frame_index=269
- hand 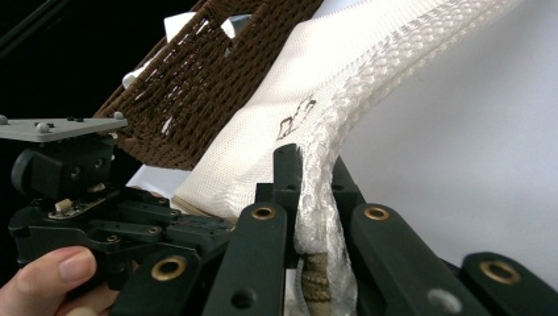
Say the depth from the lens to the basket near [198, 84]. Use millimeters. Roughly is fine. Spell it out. Three hundred twenty-nine millimetres.
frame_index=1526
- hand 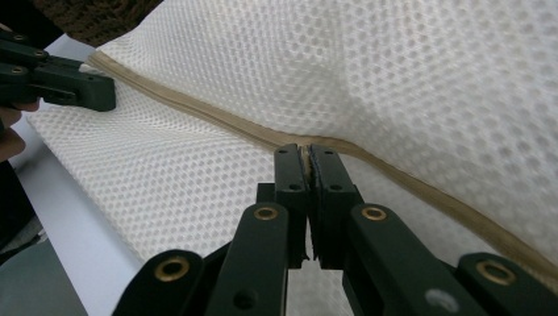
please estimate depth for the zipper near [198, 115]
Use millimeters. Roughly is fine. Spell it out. One hundred seventy millimetres.
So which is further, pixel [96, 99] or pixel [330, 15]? Pixel [96, 99].
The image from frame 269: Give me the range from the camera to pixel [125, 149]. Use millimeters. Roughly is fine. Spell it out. Four hundred eighty-five millimetres.
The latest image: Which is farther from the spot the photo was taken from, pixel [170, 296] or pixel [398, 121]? Pixel [398, 121].
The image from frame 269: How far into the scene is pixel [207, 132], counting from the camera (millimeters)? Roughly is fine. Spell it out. Three hundred thirty-seven millimetres.
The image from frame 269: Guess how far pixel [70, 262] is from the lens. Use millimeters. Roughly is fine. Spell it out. One hundred fifty-three millimetres.
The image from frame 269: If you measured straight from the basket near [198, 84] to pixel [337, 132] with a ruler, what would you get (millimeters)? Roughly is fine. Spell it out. Two hundred seventy-one millimetres.
